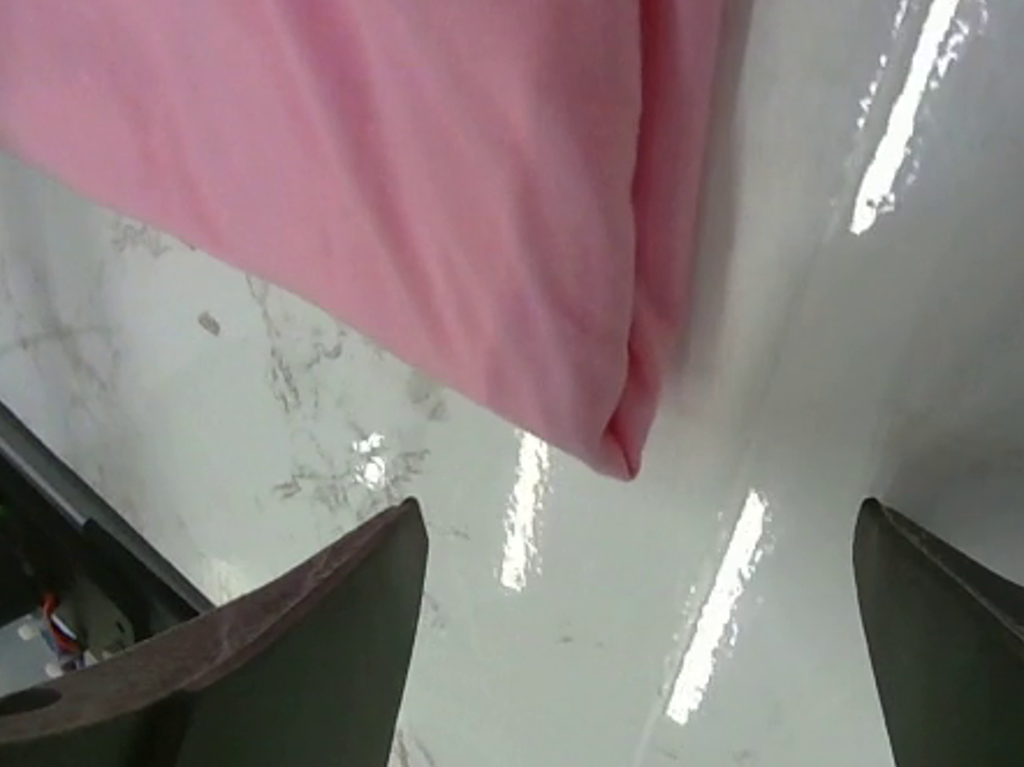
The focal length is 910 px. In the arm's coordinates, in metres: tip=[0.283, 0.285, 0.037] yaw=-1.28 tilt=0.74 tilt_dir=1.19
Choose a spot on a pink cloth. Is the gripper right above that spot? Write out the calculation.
Pink cloth: at (404, 77)
Spot straight below the gripper: (720, 466)
Offset right in the picture ~ -0.054 m
Offset up in the picture ~ 0.067 m
Picture right, in the arm's axes = (cos(yaw), sin(yaw)) = (cos(-1.28), sin(-1.28)) = (0.287, -0.958)
Picture up, in the arm's axes = (-sin(yaw), cos(yaw)) = (0.958, 0.287)
Move = offset right * picture right + offset up * picture up = -0.054 * (0.287, -0.958) + 0.067 * (0.958, 0.287) = (0.049, 0.071) m
Goal = tip + move = (0.283, 0.285) + (0.049, 0.071) = (0.332, 0.356) m
Length of the move = sqrt(0.049**2 + 0.071**2) = 0.086 m
Lined up (within 0.02 m)? 0.086 >= 0.02, so no
